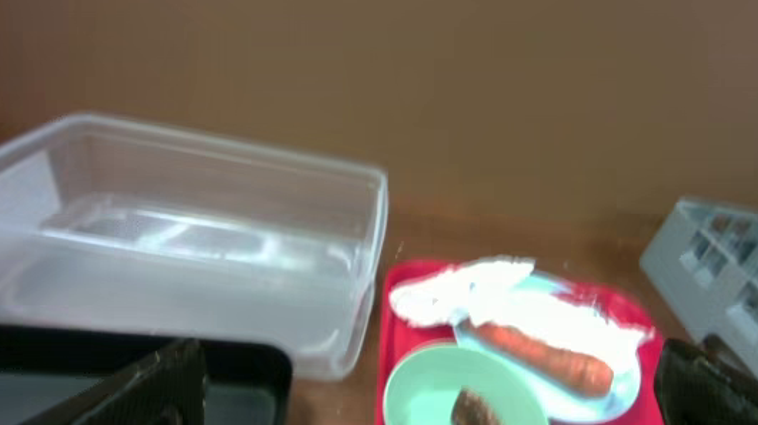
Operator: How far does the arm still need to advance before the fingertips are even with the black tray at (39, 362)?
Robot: 16.7 cm or so.
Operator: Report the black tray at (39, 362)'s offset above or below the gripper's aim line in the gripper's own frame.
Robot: Move 17.4 cm down.
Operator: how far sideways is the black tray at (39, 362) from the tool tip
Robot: Best guess: 27.8 cm to the left.
